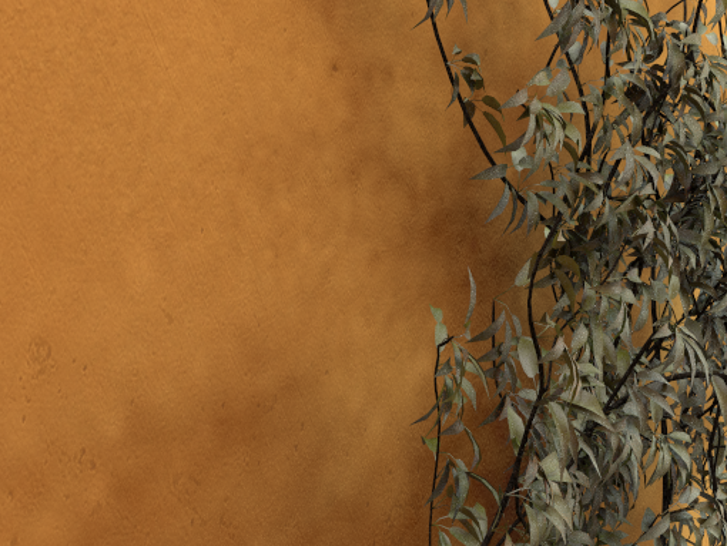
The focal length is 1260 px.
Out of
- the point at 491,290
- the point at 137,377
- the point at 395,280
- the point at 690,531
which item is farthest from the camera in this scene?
the point at 690,531

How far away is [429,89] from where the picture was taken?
2.16 metres

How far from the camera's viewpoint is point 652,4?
2.76m

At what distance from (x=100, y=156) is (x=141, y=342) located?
0.85ft

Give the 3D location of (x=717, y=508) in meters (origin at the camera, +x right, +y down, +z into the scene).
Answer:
(0.56, 0.37, 2.01)

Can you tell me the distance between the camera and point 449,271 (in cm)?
225

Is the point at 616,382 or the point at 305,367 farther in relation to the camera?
the point at 616,382

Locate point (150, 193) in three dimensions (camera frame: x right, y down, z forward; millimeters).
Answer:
(-286, -108, 1703)

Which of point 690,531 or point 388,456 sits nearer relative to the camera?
point 388,456

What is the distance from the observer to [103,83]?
1.63 meters

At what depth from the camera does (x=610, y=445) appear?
1916mm

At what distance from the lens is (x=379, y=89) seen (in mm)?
2056

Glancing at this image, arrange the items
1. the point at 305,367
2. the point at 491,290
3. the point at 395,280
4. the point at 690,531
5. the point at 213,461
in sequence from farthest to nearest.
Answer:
the point at 690,531
the point at 491,290
the point at 395,280
the point at 305,367
the point at 213,461

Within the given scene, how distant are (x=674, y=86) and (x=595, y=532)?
2.74 feet

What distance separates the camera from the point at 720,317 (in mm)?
2494

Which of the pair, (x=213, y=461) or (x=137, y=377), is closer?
(x=137, y=377)

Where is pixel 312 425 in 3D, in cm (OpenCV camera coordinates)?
(-8, 24, 200)

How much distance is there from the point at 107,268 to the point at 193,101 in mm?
264

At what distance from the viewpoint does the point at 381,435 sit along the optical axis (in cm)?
213

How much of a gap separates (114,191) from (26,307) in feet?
0.63

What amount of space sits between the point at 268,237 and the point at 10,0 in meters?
0.54

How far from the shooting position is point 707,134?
7.98 ft

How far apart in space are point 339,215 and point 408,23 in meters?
0.36
